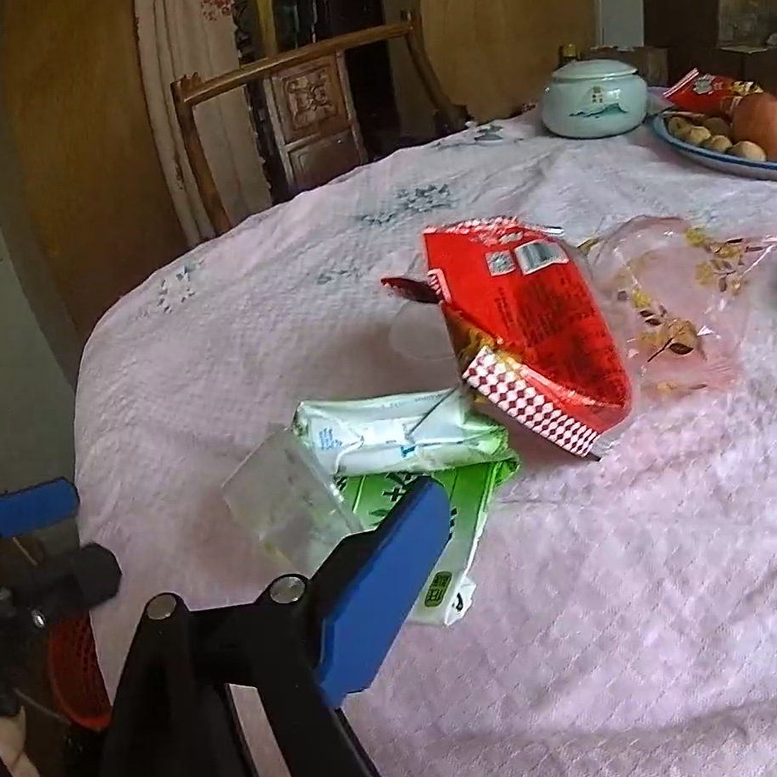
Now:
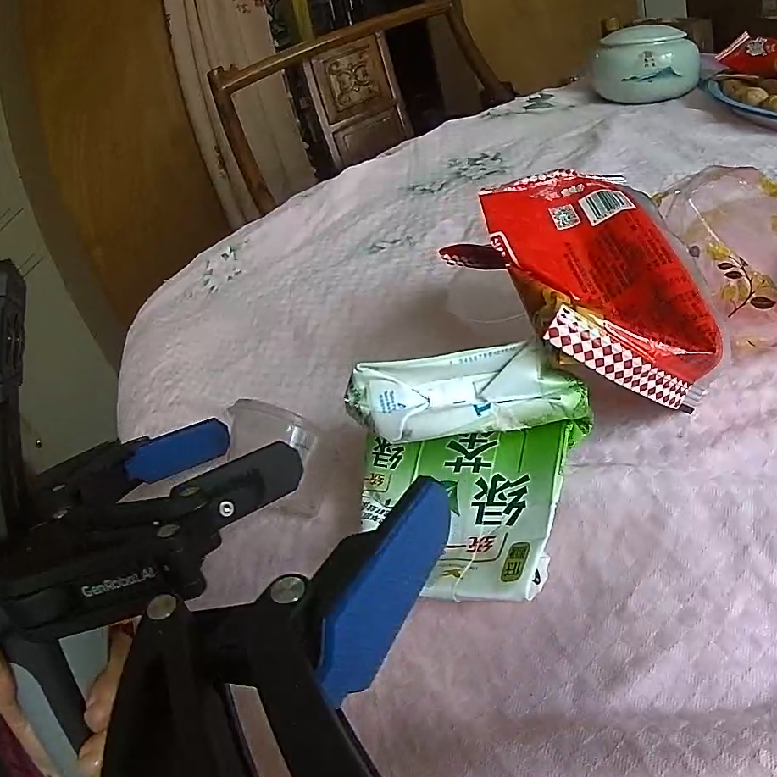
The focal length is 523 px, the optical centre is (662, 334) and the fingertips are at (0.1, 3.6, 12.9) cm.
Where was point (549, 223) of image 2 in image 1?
[485, 267]
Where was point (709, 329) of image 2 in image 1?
[621, 383]
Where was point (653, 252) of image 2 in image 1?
[578, 306]
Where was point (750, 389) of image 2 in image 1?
[670, 431]
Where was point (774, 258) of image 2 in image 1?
[696, 305]
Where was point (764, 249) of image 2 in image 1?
[686, 297]
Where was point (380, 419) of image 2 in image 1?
[319, 454]
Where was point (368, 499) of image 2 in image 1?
[311, 528]
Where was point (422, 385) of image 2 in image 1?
[357, 425]
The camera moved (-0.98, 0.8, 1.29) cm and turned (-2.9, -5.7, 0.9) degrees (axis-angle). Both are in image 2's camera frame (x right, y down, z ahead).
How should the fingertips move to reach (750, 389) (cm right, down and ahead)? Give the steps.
Same point in image 1: (670, 431)
Lens distortion: small
Corrected for the turn = (670, 431) rotated by (2.9, 5.7, -0.9) degrees = (723, 404)
Parallax in x = 723 − 750 = -27 px
Pixels from centre = 723 − 662 = 61 px
Depth = (focal length × move right − pixels from centre × move ahead) ÷ parallax = (523 × (-0.98) − 61 × 1.29) ÷ (-27) = (-512.54 − 78.69) ÷ (-27) = -591.23 ÷ (-27) = 21.9 cm
Right of the camera = (x − centre x) × depth ÷ focal length = (750 − 662) × 21.9 ÷ 523 = 3.7 cm
Down from the camera = (y − centre y) × depth ÷ focal length = (389 − 334) × 21.9 ÷ 523 = 2.3 cm
Offset = (right, down, depth) − fingertips = (3.7, 2.3, 21.9) − (0.1, 3.6, 12.9) = (3.6, -1.3, 9.0) cm
Would closing now pinch that exact spot? no
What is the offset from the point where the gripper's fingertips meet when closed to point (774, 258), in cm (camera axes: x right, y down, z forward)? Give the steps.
Same point in image 1: (696, 305)
Lens distortion: too large to triangulate
Depth by eye ≈ 20.9 cm
Right of the camera = (x − centre x) × depth ÷ focal length = (774 − 662) × 20.9 ÷ 523 = 4.5 cm
Down from the camera = (y − centre y) × depth ÷ focal length = (258 − 334) × 20.9 ÷ 523 = -3.0 cm
Offset = (right, down, depth) − fingertips = (4.5, -3.0, 20.9) − (0.1, 3.6, 12.9) = (4.4, -6.6, 8.0) cm
Would closing now pinch that exact spot? no
